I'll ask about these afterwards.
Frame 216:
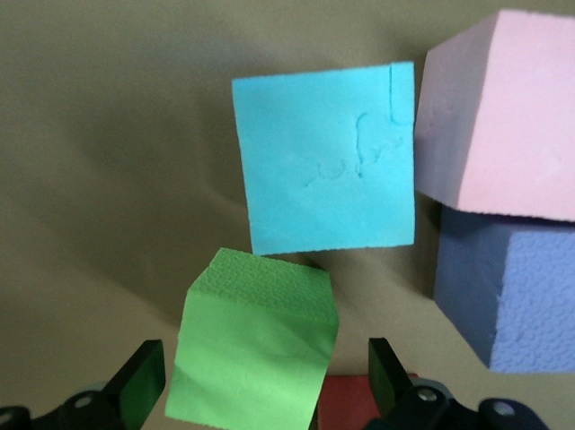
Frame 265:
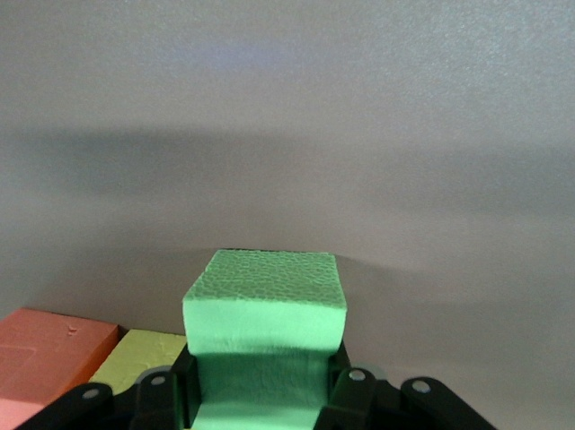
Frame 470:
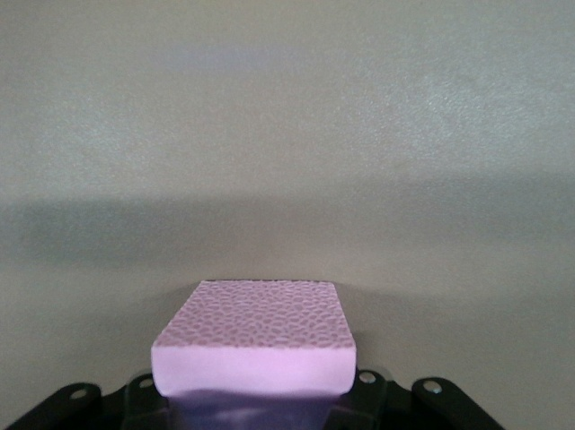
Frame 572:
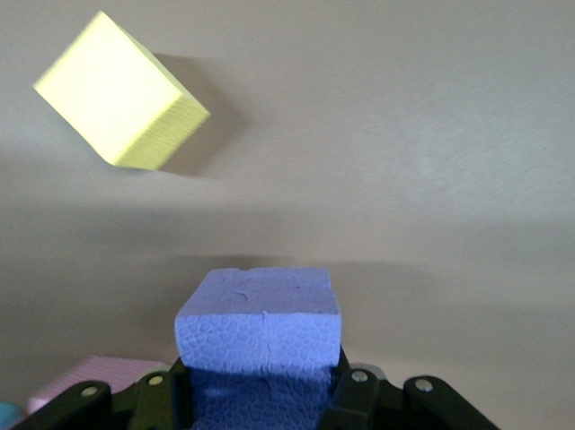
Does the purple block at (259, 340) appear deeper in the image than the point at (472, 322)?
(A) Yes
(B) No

(B)

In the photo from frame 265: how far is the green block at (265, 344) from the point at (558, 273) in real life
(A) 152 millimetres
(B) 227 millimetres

(A)

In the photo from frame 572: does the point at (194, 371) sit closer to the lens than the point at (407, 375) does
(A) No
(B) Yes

(B)

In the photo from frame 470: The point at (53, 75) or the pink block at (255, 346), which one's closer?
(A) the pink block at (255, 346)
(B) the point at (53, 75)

(A)

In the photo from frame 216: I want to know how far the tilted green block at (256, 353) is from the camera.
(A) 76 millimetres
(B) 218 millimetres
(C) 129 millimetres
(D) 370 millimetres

(C)

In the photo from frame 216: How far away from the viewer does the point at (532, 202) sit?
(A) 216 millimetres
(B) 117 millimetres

(B)

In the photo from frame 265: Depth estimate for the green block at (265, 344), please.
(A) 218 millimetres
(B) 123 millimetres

(B)

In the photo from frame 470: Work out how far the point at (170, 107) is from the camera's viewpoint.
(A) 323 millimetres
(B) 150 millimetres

(B)

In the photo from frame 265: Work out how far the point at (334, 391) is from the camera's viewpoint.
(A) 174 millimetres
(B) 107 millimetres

(B)

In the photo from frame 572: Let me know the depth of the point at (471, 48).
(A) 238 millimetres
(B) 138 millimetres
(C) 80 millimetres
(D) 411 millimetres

(A)

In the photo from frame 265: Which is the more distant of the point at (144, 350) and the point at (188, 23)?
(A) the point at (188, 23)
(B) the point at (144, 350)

(B)

